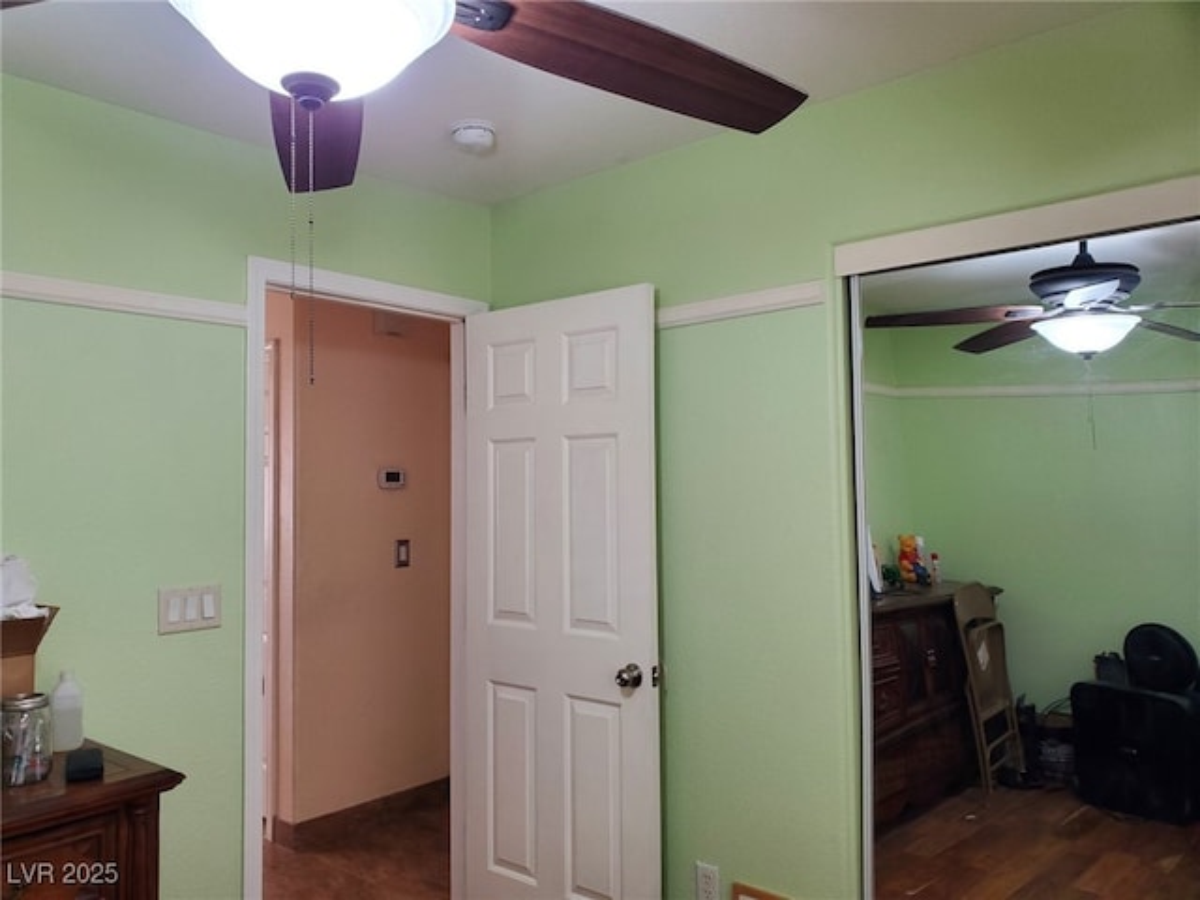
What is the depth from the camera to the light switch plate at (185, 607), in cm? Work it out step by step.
Edges: (157, 610), (221, 610)
True size across the view: about 16.5 cm
Size in pixels = 221 - 157 = 64 px
Focal length: about 920 px
Depth = focal length * true size / size in pixels = 920 * 16.5 / 64 = 237.2 cm
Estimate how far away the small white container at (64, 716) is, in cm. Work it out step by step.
Edges: (66, 671), (66, 752)
True size across the view: about 17.8 cm
Size in pixels = 752 - 671 = 81 px
Depth = focal length * true size / size in pixels = 920 * 17.8 / 81 = 202.2 cm
